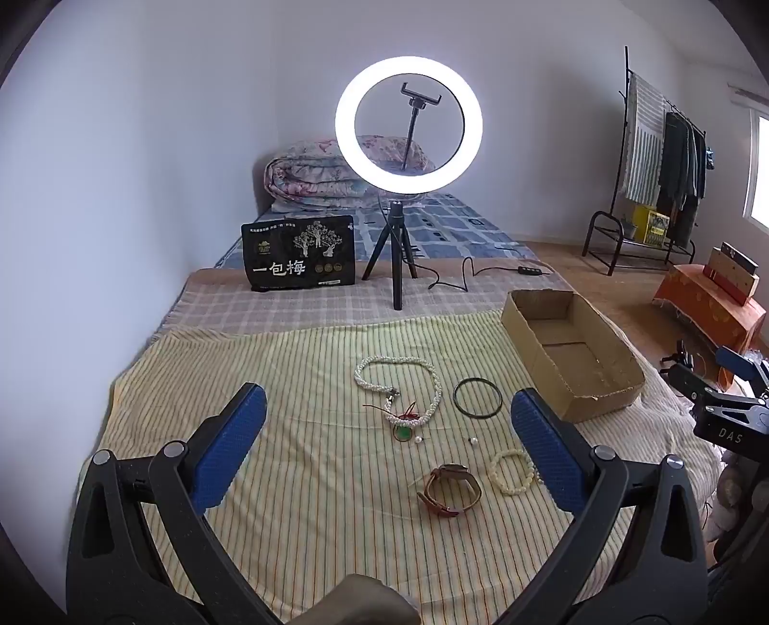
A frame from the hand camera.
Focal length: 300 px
If the yellow striped cloth at [321, 502] stays put, which way does the brown watch at [447, 471] go to reach it, right or left?
Options: left | right
left
Looking through the camera, how would the tripod at [393, 231] have to move, left/right, up/down and forward/back, to end up at the black bag at [303, 252]?
Options: 183 millimeters right, then 34 millimeters down, then 30 millimeters forward | 183 millimeters left, then 34 millimeters down, then 30 millimeters forward | 183 millimeters left, then 34 millimeters up, then 30 millimeters forward | 183 millimeters right, then 34 millimeters up, then 30 millimeters forward
183 millimeters left, then 34 millimeters down, then 30 millimeters forward
If the robot picked up the tripod at [393, 231] and set it down at the brown watch at [447, 471], would the object move farther from the camera or closer to the camera?
Options: farther | closer
closer
Depth relative to the camera, the yellow striped cloth at [321, 502] vs the tripod at [393, 231]: closer or farther?
Options: farther | closer
closer
Which way in the image, up or down, should the robot move the yellow striped cloth at [321, 502] to put it at the tripod at [393, 231]?
Options: down | up
up
